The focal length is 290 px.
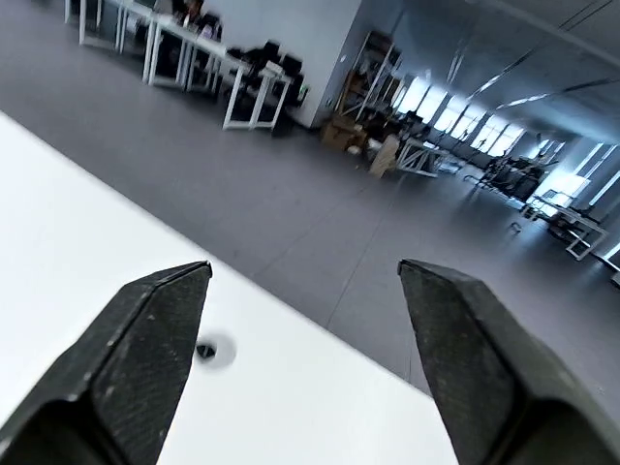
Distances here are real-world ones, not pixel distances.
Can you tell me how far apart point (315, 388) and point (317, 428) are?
4.8 cm

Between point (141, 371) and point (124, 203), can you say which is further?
point (124, 203)

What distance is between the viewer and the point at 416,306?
90mm

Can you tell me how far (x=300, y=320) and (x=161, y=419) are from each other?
0.399 m

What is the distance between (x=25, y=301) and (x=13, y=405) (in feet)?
0.419

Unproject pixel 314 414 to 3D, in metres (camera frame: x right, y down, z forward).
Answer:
(0.009, 0.194, 0.351)

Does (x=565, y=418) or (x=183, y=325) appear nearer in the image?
(x=565, y=418)

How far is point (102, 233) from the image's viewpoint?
0.467 meters

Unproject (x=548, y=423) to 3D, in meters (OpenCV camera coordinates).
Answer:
(0.041, 0.029, 0.049)

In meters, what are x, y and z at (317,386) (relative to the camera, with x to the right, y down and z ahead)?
(0.013, 0.176, 0.383)

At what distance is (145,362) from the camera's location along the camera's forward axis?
0.212ft

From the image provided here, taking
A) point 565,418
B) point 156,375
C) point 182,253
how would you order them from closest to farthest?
1. point 565,418
2. point 156,375
3. point 182,253

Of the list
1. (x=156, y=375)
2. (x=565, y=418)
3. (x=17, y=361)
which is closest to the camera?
(x=565, y=418)

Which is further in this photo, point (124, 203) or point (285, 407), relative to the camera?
point (124, 203)

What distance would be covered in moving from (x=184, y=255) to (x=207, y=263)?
424mm

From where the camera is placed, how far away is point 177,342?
0.079 m

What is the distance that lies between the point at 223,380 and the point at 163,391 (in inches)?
11.94

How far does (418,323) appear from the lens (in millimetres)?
87

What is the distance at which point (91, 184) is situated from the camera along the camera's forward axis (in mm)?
550

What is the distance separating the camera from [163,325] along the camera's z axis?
7.2cm

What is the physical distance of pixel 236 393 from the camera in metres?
0.337

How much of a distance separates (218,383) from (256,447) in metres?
0.079

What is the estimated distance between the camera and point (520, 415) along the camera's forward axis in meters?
0.050
